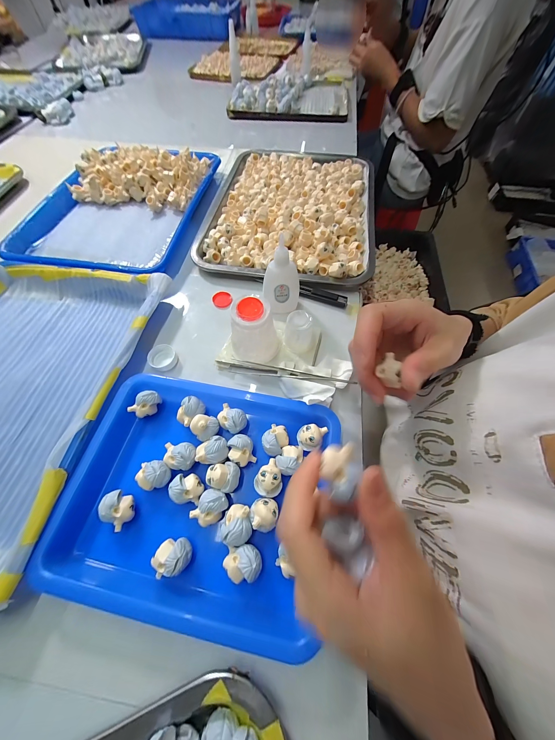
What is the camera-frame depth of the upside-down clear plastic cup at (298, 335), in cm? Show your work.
Edge pixels: (300, 309), (297, 355)
Physical size parallel to the image plane ≈ 5.1 cm
Apparent size = sqrt((300 - 297)^2 + (355 - 309)^2) = 46 px
Focal length ≈ 240 px
Depth = focal length * physical size / apparent size = 240 * 5.1 / 46 = 26.6 cm
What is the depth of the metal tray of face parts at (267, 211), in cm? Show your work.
Edge pixels: (192, 246), (374, 245)
Physical size parallel to the image plane ≈ 30.0 cm
Apparent size = sqrt((374 - 192)^2 + (246 - 245)^2) = 182 px
Depth = focal length * physical size / apparent size = 240 * 30.0 / 182 = 39.6 cm
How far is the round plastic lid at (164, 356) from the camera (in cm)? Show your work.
Edge pixels: (146, 359), (178, 359)
Physical size parallel to the image plane ≈ 3.6 cm
Apparent size = 178 - 146 = 32 px
Depth = focal length * physical size / apparent size = 240 * 3.6 / 32 = 27.0 cm
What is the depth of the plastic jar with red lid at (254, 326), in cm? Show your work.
Edge pixels: (254, 296), (254, 363)
Physical size parallel to the image plane ≈ 7.1 cm
Apparent size = 363 - 296 = 67 px
Depth = focal length * physical size / apparent size = 240 * 7.1 / 67 = 25.4 cm
